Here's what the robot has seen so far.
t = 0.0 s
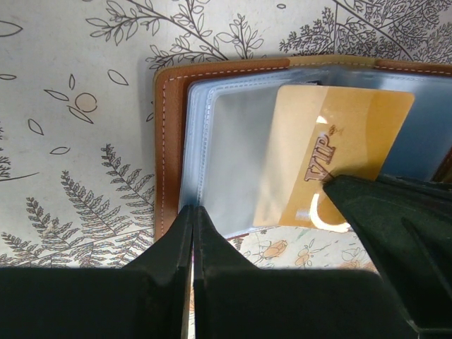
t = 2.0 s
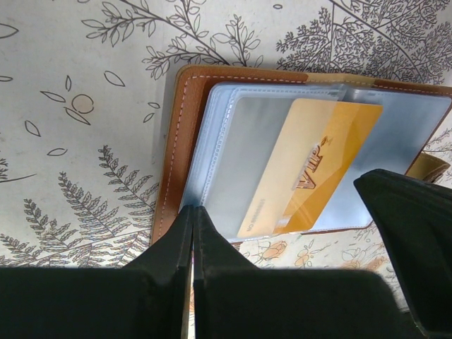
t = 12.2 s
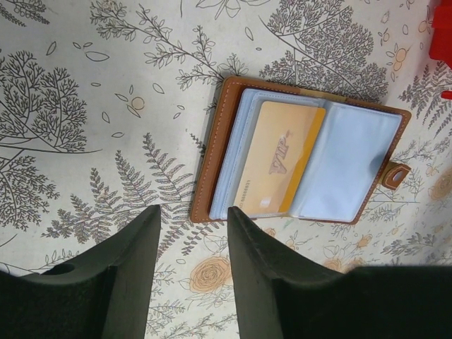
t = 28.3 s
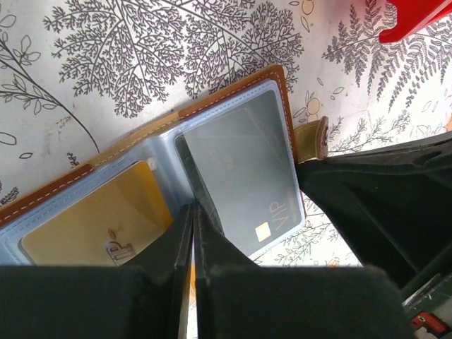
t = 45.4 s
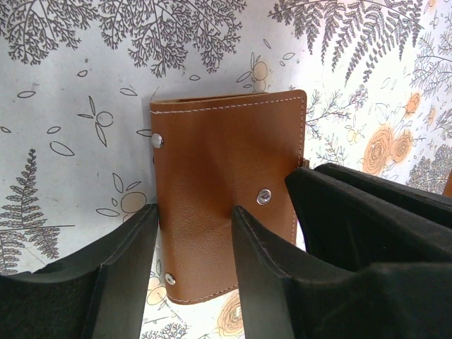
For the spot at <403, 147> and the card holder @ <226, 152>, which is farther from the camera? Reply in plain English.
The spot at <403, 147>.
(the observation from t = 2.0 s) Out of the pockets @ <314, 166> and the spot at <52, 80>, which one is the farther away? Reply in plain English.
The pockets @ <314, 166> is more distant.
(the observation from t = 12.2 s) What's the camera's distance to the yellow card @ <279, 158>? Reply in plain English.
Around 8.5 inches.
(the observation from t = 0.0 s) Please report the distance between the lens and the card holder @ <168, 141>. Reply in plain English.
The card holder @ <168, 141> sits about 4.8 inches away.
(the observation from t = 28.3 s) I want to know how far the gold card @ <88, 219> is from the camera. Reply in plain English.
That's 4.5 inches.
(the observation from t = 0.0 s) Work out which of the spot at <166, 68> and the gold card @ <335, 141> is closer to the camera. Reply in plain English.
Pretty sure it's the spot at <166, 68>.
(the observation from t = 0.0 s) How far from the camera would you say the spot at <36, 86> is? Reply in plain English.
That's 3.6 inches.
